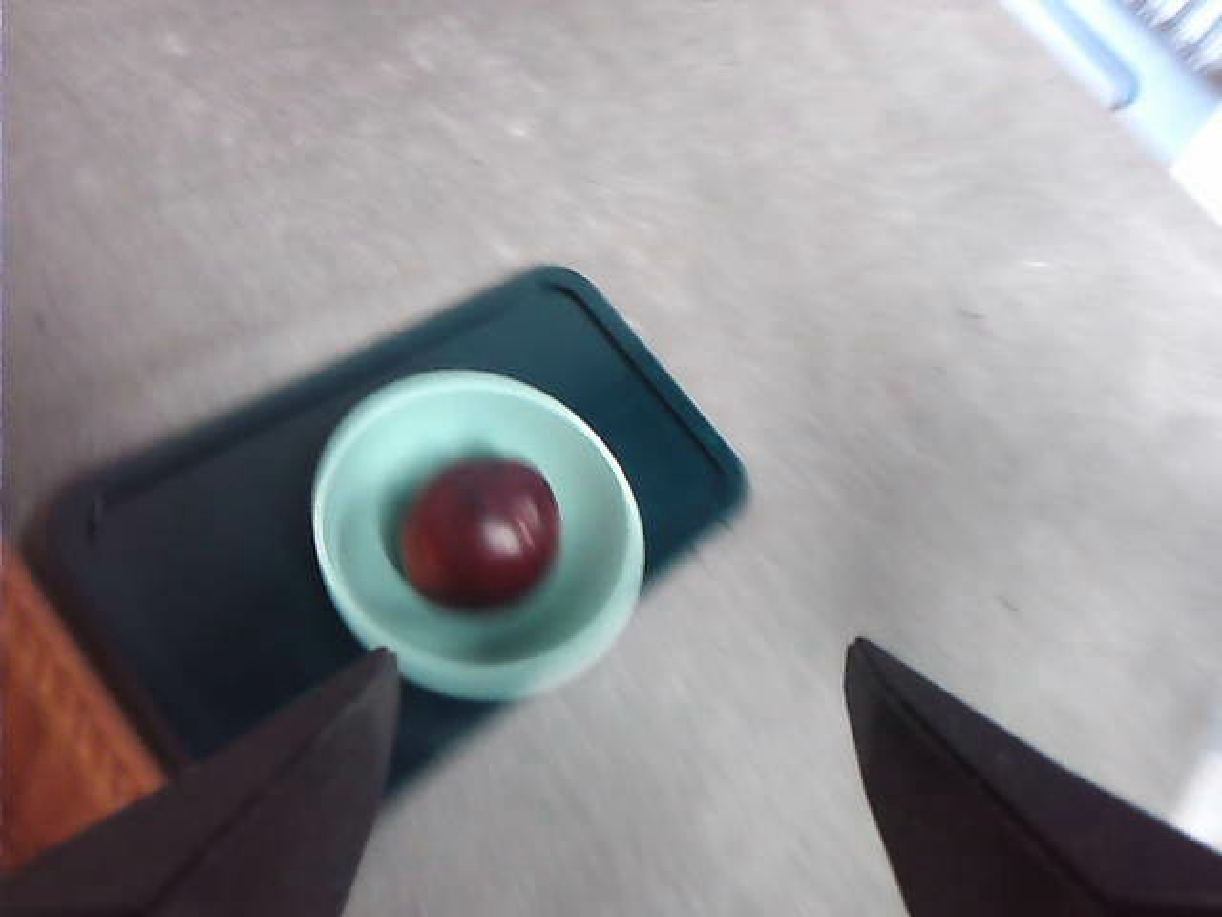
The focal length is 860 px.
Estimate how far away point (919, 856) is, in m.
0.10
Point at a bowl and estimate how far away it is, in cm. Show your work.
Position in the image: (426, 421)
Edges: (424, 376), (530, 693)
Size in the image = sqrt((530 - 424)^2 + (693 - 376)^2) = 334 px
Actual size: about 12.9 cm
Distance from the camera = focal length * actual size / size in the image = 860 * 12.9 / 334 = 33.2 cm
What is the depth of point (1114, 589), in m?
0.51
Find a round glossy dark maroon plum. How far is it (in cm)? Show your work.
Position in the image: (482, 526)
Edges: (401, 533), (558, 533)
Size in the image = 558 - 401 = 157 px
Actual size: about 6.2 cm
Distance from the camera = focal length * actual size / size in the image = 860 * 6.2 / 157 = 34.0 cm
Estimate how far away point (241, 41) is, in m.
0.46
